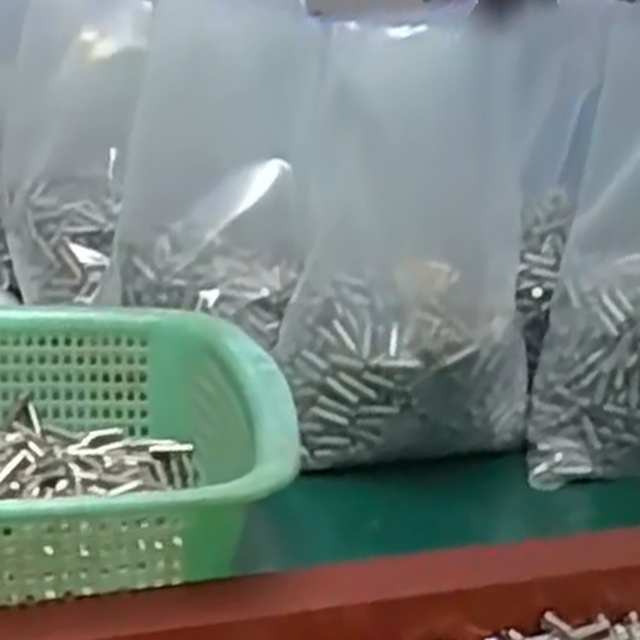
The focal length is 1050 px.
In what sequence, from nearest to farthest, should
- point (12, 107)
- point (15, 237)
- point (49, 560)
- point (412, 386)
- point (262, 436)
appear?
point (49, 560) → point (262, 436) → point (412, 386) → point (15, 237) → point (12, 107)

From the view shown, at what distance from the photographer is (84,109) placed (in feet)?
2.346

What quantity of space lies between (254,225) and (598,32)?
210 millimetres

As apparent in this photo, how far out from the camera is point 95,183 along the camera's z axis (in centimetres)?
70.4

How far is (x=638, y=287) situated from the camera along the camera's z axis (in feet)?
1.707

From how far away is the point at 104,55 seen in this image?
725mm

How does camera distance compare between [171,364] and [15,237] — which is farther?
[15,237]

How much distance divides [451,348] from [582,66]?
0.194 m

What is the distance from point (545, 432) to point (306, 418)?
128 mm

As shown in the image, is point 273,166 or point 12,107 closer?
point 273,166

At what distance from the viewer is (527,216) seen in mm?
602

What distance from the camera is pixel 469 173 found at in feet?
1.976

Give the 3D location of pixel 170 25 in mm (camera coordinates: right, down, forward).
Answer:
(-88, -172, 634)

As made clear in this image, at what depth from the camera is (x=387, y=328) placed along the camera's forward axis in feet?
1.675

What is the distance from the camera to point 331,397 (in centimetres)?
51.7

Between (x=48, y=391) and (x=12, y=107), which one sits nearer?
(x=48, y=391)

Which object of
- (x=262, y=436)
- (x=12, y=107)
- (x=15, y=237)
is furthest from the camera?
(x=12, y=107)

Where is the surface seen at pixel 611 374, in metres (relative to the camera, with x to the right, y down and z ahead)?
(0.144, 0.027, 0.514)

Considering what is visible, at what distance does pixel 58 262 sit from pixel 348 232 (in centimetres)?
19.4

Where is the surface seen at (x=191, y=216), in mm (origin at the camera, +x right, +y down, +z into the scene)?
(-72, -57, 592)

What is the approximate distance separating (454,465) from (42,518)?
27.7 centimetres

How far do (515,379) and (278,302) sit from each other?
0.454ft

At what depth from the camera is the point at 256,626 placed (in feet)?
1.140
